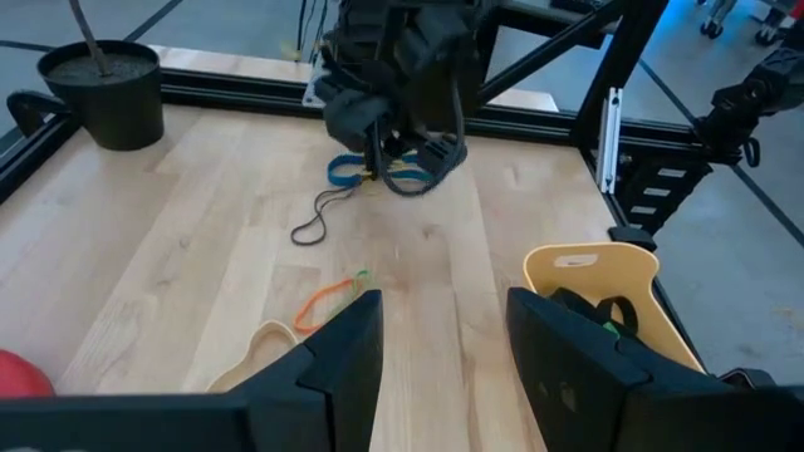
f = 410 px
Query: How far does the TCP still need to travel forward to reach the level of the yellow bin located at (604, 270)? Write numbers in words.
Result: Twenty-seven centimetres
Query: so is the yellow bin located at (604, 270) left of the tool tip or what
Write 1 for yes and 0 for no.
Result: 0
